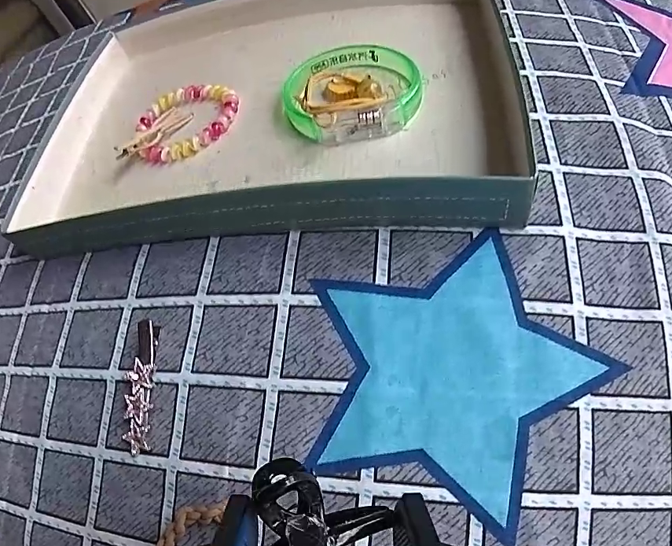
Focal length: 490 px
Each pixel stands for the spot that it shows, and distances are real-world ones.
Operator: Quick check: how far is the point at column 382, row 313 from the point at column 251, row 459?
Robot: 82 mm
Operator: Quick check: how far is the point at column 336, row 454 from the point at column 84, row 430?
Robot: 129 mm
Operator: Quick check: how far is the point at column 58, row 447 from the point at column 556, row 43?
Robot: 383 mm
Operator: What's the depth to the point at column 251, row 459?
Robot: 185 mm
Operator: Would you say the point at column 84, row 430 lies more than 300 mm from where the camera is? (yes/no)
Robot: no
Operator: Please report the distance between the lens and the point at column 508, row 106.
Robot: 234 mm
